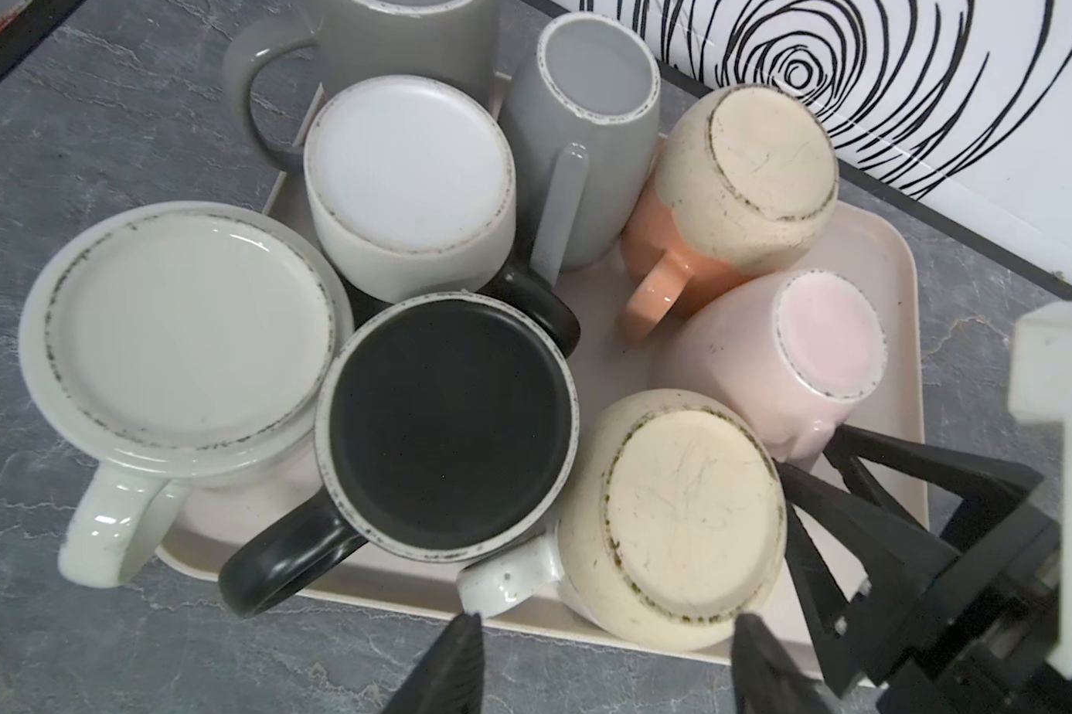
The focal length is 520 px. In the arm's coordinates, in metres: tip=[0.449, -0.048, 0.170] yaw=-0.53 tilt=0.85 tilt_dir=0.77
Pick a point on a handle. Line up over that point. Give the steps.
Handle: pixel (311, 539)
Where the gripper would land: (520, 589)
Error right in the image: about -0.067 m
Error up in the image: about 0.017 m
Image right, in the arm's axes = (cos(yaw), sin(yaw)) = (cos(-0.53), sin(-0.53)) = (0.863, -0.506)
Image up, in the arm's axes = (-sin(yaw), cos(yaw)) = (0.506, 0.863)
Move = error right * image right + error up * image up = -0.067 * (0.863, -0.506) + 0.017 * (0.506, 0.863) = (-0.049, 0.049) m
Goal = tip + move = (0.449, -0.048) + (-0.049, 0.049) = (0.400, 0.001) m
Length of the move = sqrt((-0.049)^2 + 0.049^2) = 0.069 m
Lined up before the move (within 0.02 m)? 0.069 >= 0.02, so no
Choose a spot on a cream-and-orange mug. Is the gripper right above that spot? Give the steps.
Cream-and-orange mug: pixel (739, 195)
Where the gripper would land: (520, 589)
Error right in the image: about 0.082 m
Error up in the image: about 0.148 m
Image right, in the arm's axes = (cos(yaw), sin(yaw)) = (cos(-0.53), sin(-0.53)) = (0.863, -0.506)
Image up, in the arm's axes = (-sin(yaw), cos(yaw)) = (0.506, 0.863)
Move = error right * image right + error up * image up = 0.082 * (0.863, -0.506) + 0.148 * (0.506, 0.863) = (0.146, 0.086) m
Goal = tip + move = (0.449, -0.048) + (0.146, 0.086) = (0.595, 0.038) m
Length of the move = sqrt(0.146^2 + 0.086^2) = 0.169 m
Lined up (within 0.02 m)? 0.169 >= 0.02, so no
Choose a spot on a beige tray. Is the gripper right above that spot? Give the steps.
Beige tray: pixel (862, 249)
Where the gripper would land: (520, 589)
Error right in the image: about 0.235 m
Error up in the image: about 0.192 m
Image right, in the arm's axes = (cos(yaw), sin(yaw)) = (cos(-0.53), sin(-0.53)) = (0.863, -0.506)
Image up, in the arm's axes = (-sin(yaw), cos(yaw)) = (0.506, 0.863)
Move = error right * image right + error up * image up = 0.235 * (0.863, -0.506) + 0.192 * (0.506, 0.863) = (0.300, 0.047) m
Goal = tip + move = (0.449, -0.048) + (0.300, 0.047) = (0.749, -0.001) m
Length of the move = sqrt(0.300^2 + 0.047^2) = 0.304 m
Lined up (within 0.02 m)? 0.304 >= 0.02, so no
